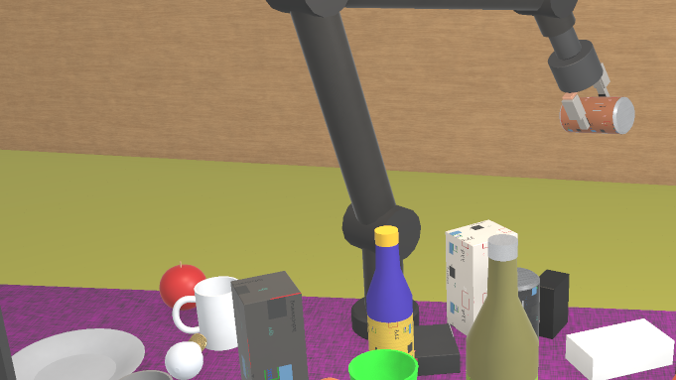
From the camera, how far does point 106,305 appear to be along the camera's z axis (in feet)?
4.885

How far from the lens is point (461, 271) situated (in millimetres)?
1288

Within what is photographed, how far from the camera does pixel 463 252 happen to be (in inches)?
50.10

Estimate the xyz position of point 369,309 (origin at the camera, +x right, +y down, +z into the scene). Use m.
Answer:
(0.041, 0.154, 1.135)

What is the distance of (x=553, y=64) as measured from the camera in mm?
1537

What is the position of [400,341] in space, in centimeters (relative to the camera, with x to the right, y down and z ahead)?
(8.1, 19.7, 113.6)

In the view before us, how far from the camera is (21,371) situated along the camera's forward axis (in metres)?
1.272

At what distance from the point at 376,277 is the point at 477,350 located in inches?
9.83

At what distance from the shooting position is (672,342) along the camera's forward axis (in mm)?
1186

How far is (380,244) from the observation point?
110.7 cm

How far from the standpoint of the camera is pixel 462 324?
131.6 cm

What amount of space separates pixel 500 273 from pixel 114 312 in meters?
0.797

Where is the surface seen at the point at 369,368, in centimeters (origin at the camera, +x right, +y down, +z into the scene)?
(3.9, 22.1, 108.6)

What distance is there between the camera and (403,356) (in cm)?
107.6
